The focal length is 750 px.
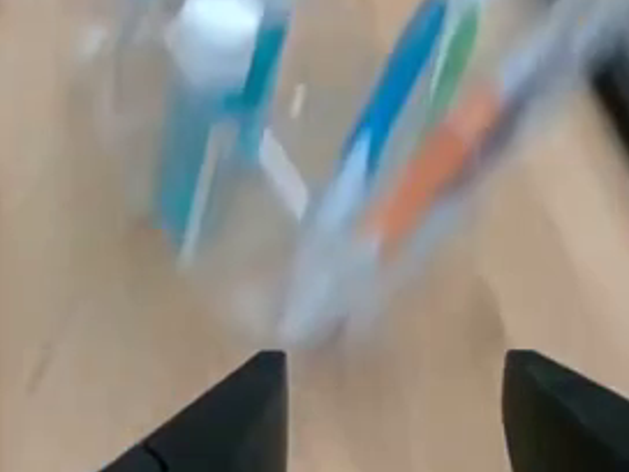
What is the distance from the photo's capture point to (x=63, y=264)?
260mm

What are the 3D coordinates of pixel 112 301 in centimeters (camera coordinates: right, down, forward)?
(-6.9, 2.3, 25.7)

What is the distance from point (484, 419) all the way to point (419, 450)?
0.030 m

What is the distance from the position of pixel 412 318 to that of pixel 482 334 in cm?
2.9

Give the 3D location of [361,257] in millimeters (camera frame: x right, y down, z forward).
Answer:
(14, 6, 211)

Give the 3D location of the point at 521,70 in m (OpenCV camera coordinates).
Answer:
(0.049, -0.039, 0.176)

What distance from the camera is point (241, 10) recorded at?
8.31 inches

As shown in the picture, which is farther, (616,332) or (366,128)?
(616,332)

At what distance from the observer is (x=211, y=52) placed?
208mm

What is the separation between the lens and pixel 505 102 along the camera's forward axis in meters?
0.179

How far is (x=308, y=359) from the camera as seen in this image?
266mm

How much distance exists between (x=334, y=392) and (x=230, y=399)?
180 millimetres

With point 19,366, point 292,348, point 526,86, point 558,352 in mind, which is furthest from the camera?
point 558,352

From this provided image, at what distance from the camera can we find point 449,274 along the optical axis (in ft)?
1.004

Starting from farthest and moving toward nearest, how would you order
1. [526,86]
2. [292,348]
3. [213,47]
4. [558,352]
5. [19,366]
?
1. [558,352]
2. [292,348]
3. [19,366]
4. [213,47]
5. [526,86]

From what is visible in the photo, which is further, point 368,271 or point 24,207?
point 24,207

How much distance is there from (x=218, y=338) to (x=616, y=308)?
0.174 meters

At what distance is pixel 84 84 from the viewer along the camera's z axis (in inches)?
12.13

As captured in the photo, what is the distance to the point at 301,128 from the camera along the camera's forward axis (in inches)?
12.91

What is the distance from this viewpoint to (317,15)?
37.6cm

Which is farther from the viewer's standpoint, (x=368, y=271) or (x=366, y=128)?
(x=366, y=128)

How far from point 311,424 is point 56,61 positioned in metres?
0.182
